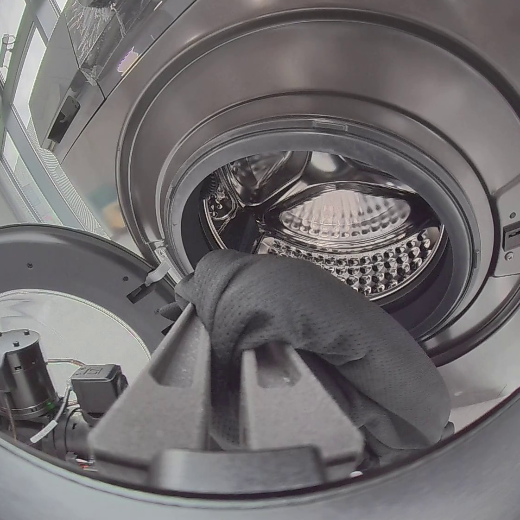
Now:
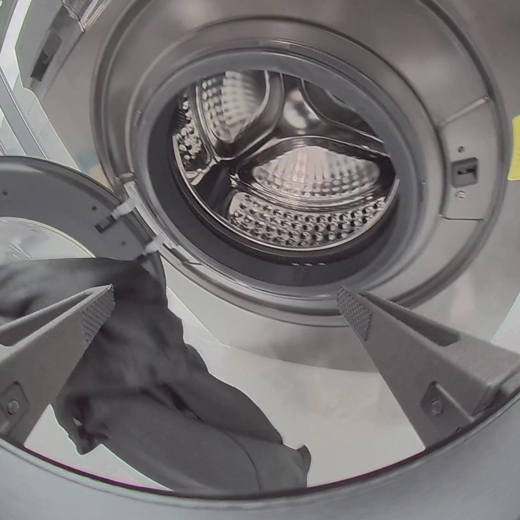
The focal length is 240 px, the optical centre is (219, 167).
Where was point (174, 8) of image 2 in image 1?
[204, 81]
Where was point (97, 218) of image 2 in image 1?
[129, 289]
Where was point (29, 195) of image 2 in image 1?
[56, 266]
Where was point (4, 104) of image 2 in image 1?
[19, 143]
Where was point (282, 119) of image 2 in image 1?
[309, 166]
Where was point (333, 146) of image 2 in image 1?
[361, 188]
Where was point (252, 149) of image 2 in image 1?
[278, 194]
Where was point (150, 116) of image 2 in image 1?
[182, 190]
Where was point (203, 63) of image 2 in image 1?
[239, 143]
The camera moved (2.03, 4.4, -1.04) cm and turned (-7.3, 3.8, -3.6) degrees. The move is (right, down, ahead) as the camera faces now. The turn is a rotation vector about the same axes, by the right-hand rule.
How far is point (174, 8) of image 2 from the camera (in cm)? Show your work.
Match in image 1: (204, 81)
Lens distortion: too large to triangulate
Depth ≈ 17.6 cm
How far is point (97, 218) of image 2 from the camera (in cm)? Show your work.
Match in image 1: (129, 289)
Lens distortion: too large to triangulate
Depth ≈ 31.3 cm
